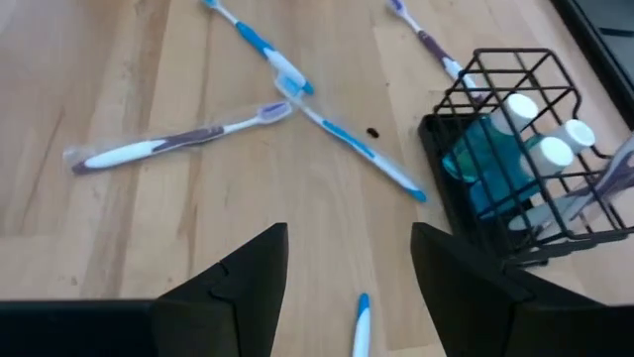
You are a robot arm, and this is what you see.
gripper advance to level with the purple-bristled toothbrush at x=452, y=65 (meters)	0.299
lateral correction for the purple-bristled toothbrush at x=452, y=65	right
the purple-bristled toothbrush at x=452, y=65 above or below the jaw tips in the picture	above
